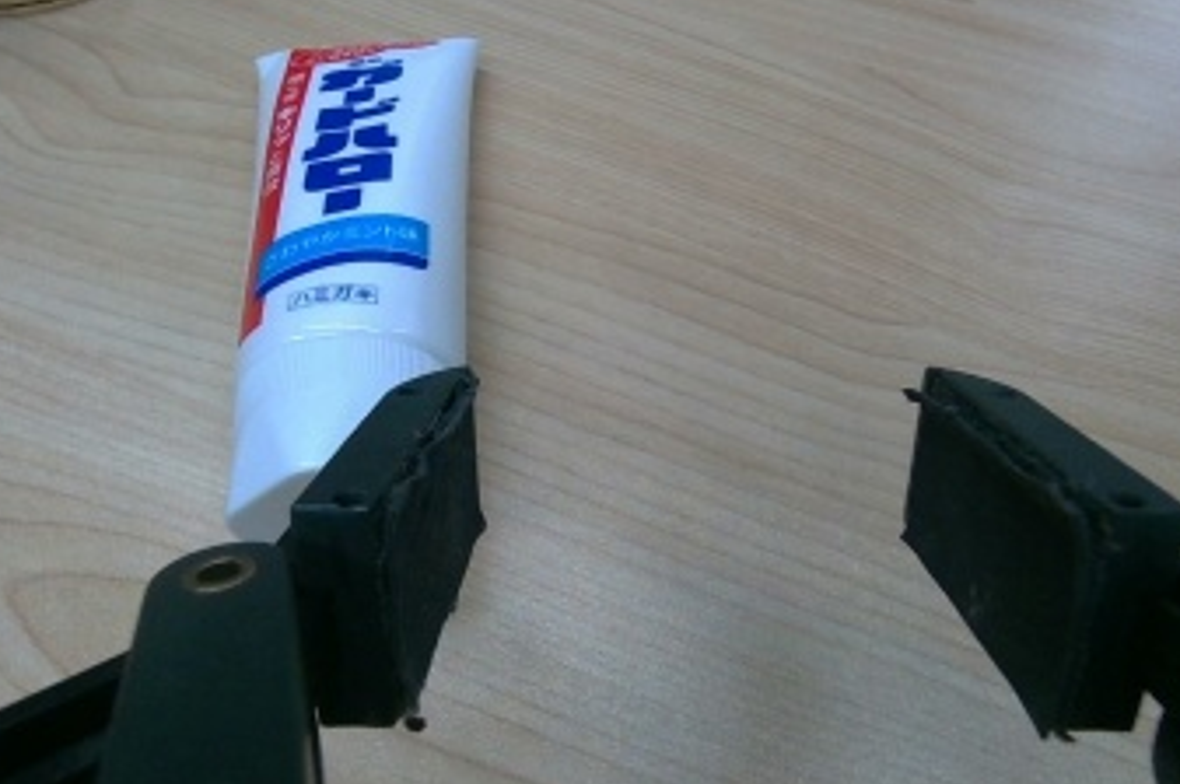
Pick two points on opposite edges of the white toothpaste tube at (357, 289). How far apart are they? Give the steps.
Physical span: about 3.8 cm
Edges: (251, 282), (464, 297)
Span in the image = sqrt((464 - 251)^2 + (297 - 282)^2) = 214 px
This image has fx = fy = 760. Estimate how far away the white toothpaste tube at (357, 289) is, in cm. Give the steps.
Distance = focal length * physical span / span in the image = 760 * 3.8 / 214 = 13.5 cm
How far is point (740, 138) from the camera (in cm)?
21.4
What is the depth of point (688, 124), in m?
0.216
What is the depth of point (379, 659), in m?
0.069
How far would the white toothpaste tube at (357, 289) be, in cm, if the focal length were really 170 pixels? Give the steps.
Distance = focal length * physical span / span in the image = 170 * 3.8 / 214 = 3.0 cm
